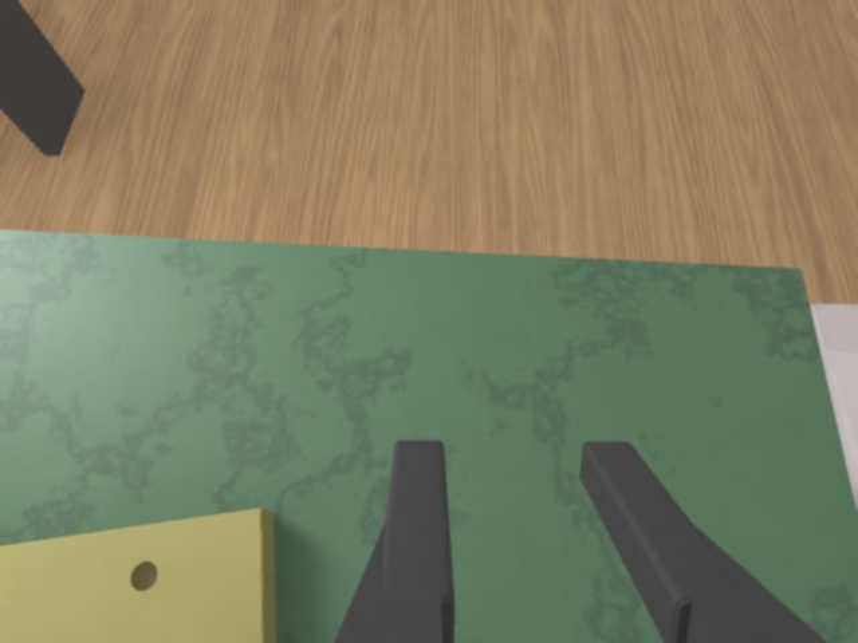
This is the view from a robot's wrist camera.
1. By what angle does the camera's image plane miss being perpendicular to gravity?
around 24 degrees
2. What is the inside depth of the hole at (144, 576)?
around 4 mm
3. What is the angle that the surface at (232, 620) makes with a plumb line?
around 90 degrees
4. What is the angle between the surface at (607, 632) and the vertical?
around 90 degrees
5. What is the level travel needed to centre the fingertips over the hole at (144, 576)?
around 105 mm
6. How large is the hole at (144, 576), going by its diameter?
around 8 mm
